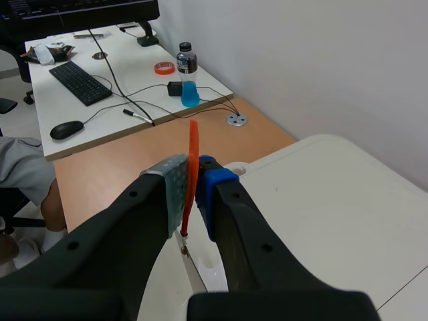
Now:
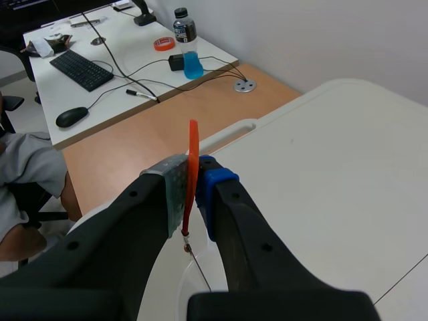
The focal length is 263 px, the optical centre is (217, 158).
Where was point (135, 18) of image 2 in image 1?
[138, 38]
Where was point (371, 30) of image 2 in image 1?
[354, 91]
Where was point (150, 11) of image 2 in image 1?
[154, 33]
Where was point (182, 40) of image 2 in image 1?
[184, 71]
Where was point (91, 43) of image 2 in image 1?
[93, 56]
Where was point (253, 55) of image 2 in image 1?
[247, 91]
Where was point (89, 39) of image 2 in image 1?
[91, 53]
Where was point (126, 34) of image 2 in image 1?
[128, 53]
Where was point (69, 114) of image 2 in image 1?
[64, 126]
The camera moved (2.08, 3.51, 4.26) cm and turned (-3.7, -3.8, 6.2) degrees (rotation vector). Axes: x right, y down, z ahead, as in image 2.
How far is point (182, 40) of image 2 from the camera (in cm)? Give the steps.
In image 1: (184, 71)
Lens distortion: small
Without the rotation = (184, 71) rotated by (3.7, 3.8, -6.2) degrees = (191, 56)
Shift in y = 56 − 40 = 16 px
Pixels from centre = 56 − 158 = -102 px
Depth = (focal length × move down − pixels from centre × move ahead) ÷ shift = (263 × 3.51 − (-102) × 4.26) ÷ 16 = (923.13 − (-434.52)) ÷ 16 = 1357.65 ÷ 16 = 84.9 cm
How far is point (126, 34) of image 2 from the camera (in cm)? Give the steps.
In image 1: (128, 53)
Lens distortion: small
Without the rotation = (128, 53) rotated by (3.7, 3.8, -6.2) degrees = (133, 45)
Shift in y = 45 − 34 = 11 px
Pixels from centre = 45 − 158 = -113 px
Depth = (focal length × move down − pixels from centre × move ahead) ÷ shift = (263 × 3.51 − (-113) × 4.26) ÷ 11 = (923.13 − (-481.38)) ÷ 11 = 1404.51 ÷ 11 = 127.7 cm
